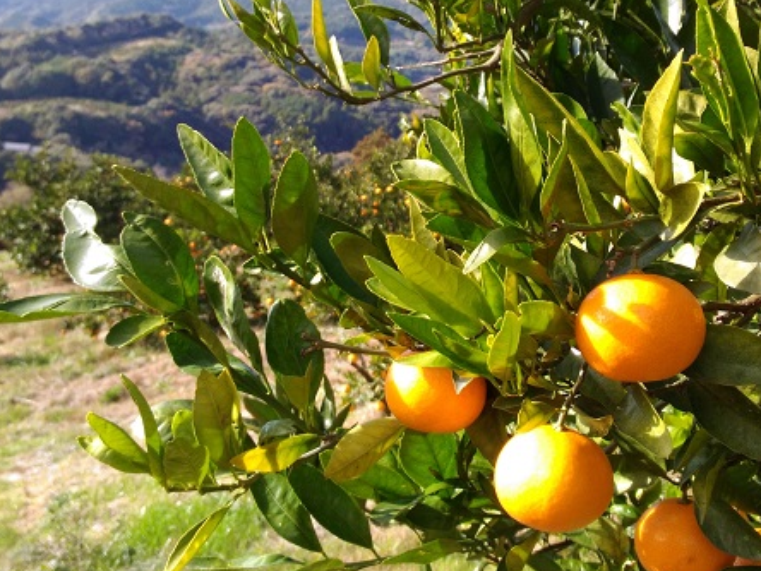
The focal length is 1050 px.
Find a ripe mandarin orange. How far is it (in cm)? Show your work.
Position in the image: (640, 328)
Endpoints: (575, 330), (705, 324)
Size in the image = √((705 - 575)² + (330 - 324)²) = 130 px
True size ≈ 5.8 cm
Distance = focal length × true size / size in the image = 1050 × 5.8 / 130 = 46.8 cm
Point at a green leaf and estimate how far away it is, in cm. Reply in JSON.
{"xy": [43, 307], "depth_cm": 58.4}
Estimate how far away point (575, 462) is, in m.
0.49
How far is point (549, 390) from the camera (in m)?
0.53
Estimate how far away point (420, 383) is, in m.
0.54
